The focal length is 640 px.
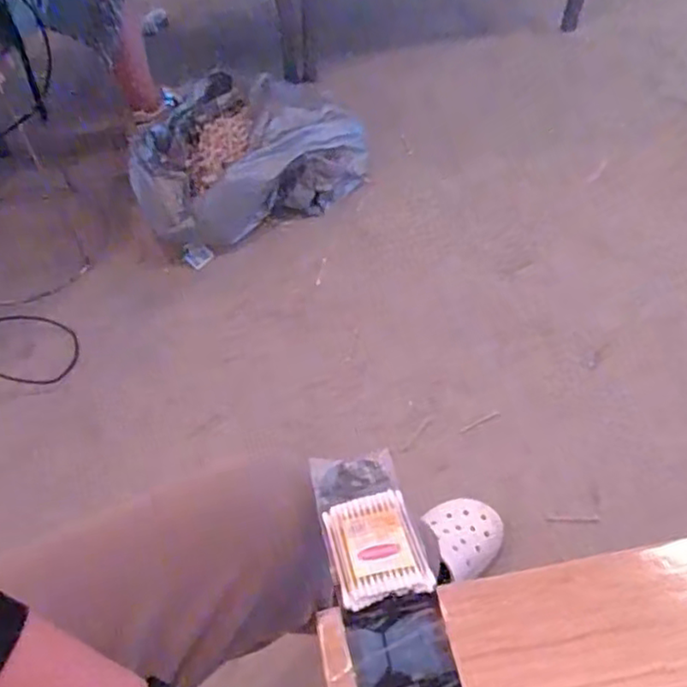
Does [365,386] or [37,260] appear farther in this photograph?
[37,260]

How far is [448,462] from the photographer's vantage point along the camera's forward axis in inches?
40.54

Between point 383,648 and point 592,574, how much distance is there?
14.2cm

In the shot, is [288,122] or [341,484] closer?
[341,484]

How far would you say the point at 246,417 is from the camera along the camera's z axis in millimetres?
1104

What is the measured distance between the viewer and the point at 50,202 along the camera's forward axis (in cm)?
140.3

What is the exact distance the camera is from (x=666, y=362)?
1152mm

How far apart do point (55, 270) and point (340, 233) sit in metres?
0.600

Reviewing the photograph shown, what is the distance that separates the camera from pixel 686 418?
1081mm

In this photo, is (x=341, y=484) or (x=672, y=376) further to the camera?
(x=672, y=376)

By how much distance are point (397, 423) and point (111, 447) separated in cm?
48.0

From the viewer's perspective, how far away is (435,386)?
1129 millimetres

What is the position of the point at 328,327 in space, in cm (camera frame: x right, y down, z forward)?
(-2.9, -3.1, 119.9)

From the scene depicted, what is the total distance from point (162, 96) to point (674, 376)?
1204mm

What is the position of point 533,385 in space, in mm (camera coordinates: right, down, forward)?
(321, 70, 1120)

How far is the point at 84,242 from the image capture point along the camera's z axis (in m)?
1.344

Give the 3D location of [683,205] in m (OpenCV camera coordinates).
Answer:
(0.710, -0.291, 1.393)

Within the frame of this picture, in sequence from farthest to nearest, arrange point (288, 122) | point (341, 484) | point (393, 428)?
point (288, 122) > point (393, 428) > point (341, 484)

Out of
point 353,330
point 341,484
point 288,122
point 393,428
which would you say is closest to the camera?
point 341,484

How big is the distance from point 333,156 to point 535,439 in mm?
701

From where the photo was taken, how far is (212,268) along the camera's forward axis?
4.218 feet

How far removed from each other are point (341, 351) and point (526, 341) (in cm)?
33.5

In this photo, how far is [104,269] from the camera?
128.2cm
